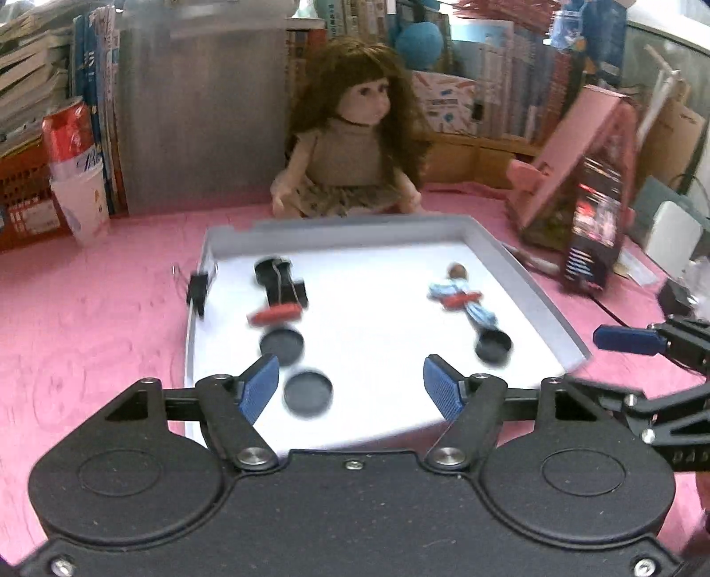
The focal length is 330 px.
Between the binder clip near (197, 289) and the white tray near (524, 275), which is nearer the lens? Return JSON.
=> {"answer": "binder clip"}
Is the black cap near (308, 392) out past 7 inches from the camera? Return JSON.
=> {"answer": true}
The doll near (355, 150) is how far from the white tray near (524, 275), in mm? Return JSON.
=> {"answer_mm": 238}
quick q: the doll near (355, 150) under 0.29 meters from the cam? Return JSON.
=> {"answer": false}
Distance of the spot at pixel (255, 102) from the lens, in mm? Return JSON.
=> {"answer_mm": 377}
